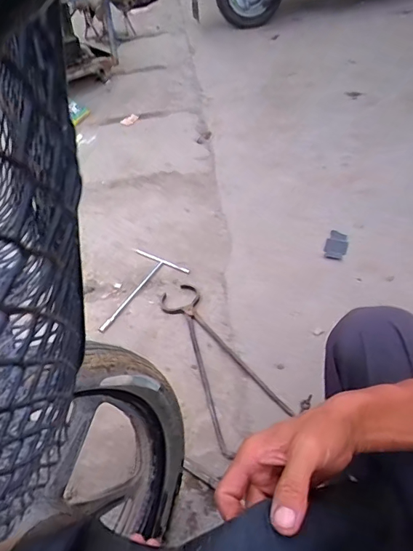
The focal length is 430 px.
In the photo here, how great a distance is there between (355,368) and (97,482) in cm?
62.7

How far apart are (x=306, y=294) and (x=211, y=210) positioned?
17.93 inches

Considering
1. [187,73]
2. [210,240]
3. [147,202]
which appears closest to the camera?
[210,240]

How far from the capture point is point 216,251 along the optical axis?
4.133 ft

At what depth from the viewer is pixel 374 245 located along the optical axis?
1.152 m

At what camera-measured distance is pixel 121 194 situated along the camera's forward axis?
4.899 ft

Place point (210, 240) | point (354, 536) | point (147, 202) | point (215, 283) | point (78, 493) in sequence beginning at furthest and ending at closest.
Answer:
point (147, 202) → point (210, 240) → point (215, 283) → point (78, 493) → point (354, 536)

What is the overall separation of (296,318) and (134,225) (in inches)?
24.42

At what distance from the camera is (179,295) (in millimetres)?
1158

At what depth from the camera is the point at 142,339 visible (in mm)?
1070

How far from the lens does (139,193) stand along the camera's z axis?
150.7cm

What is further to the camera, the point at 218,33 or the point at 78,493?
the point at 218,33

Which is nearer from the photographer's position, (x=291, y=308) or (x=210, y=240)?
(x=291, y=308)

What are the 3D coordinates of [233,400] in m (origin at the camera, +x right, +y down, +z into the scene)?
(0.059, 0.277, 0.947)

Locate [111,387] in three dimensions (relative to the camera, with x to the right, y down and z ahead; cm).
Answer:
(-12.2, 14.4, 55.0)

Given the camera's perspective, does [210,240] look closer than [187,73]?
Yes

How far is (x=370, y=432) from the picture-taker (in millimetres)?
396

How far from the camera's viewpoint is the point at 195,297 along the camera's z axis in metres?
1.129

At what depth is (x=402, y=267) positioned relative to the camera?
1.112 metres

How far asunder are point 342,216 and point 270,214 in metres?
0.212

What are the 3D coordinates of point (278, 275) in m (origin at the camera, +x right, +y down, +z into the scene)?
(0.192, -0.001, 1.135)

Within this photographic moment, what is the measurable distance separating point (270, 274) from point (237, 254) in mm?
128

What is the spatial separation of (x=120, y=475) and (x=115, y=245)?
26.27 inches
